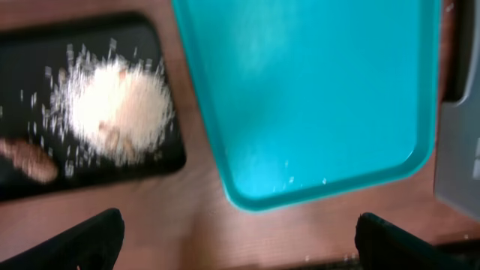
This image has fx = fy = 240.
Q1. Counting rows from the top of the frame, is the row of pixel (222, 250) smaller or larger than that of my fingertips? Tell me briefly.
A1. The row number is larger for pixel (222, 250).

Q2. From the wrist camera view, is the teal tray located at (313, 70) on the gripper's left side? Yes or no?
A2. No.

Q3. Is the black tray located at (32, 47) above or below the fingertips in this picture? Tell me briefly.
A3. The black tray located at (32, 47) appears above the fingertips in the picture.

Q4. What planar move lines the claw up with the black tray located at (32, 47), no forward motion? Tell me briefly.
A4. That's 0.237 m to the left and 0.042 m up.

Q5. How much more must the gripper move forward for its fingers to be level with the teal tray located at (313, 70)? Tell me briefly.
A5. Around 0.246 m to go.

